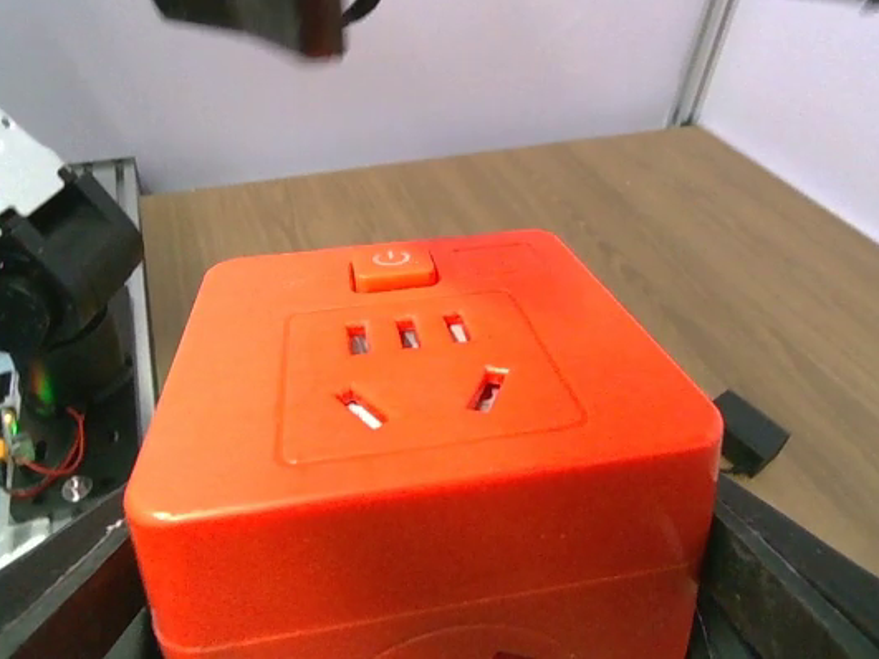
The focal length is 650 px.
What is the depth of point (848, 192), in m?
0.707
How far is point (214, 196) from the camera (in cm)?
64.9
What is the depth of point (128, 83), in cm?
62.5
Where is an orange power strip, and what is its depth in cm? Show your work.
Pixel: (422, 451)
Opposite edges: (144, 445), (719, 445)
Size in the image = 719 - 144 = 575 px
Physical size ≈ 5.7 cm
Depth = focal length × physical size / size in the image = 650 × 5.7 / 575 = 6.4 cm
